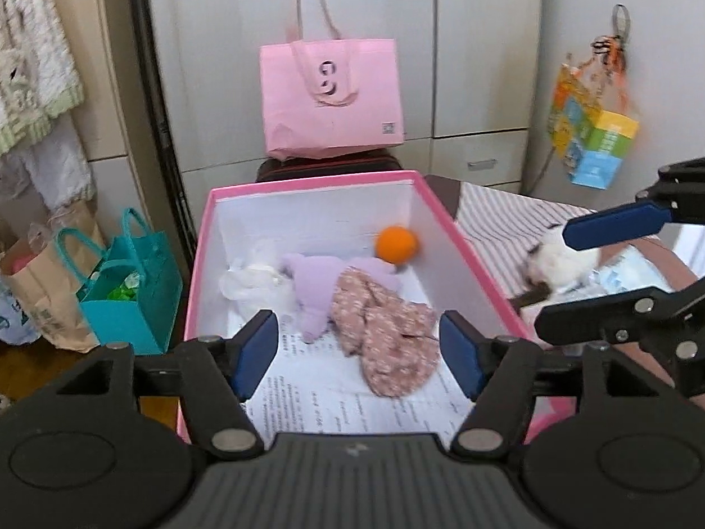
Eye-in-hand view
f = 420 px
Question: Could you check which is nearer to the camera, the floral cloth or the white plush toy?
Answer: floral cloth

Question: Could you check which is nearer to the camera, the orange ball or the pink tote bag?
Answer: orange ball

Question: Let me check the distance from the orange ball @ (x=396, y=245) to the pink box @ (x=316, y=180). Use cm.
Answer: 10.3

Question: Tell me the width of the orange ball in the real world. Use cm.
Answer: 4.6

